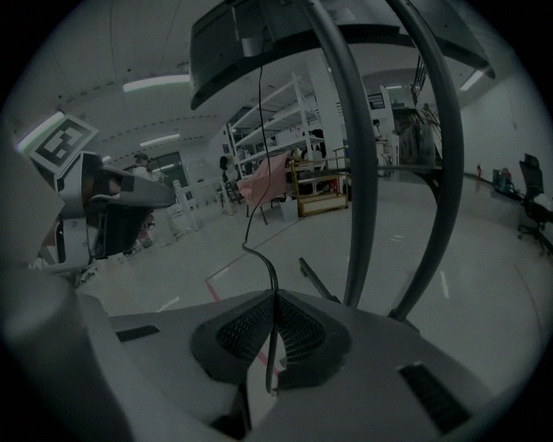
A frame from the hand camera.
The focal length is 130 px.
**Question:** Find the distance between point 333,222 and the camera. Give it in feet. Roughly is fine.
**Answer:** 4 feet

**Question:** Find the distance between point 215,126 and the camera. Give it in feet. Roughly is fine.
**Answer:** 13 feet

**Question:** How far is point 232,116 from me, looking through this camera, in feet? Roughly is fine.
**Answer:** 11 feet

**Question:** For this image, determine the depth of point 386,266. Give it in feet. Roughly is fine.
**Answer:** 2 feet

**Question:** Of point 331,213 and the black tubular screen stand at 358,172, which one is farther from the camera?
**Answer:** Point 331,213

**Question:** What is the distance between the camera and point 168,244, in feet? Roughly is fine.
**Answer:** 6 feet

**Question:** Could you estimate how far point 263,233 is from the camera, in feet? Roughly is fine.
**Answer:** 5 feet

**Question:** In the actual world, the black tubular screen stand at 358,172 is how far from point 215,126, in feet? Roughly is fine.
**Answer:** 19 feet

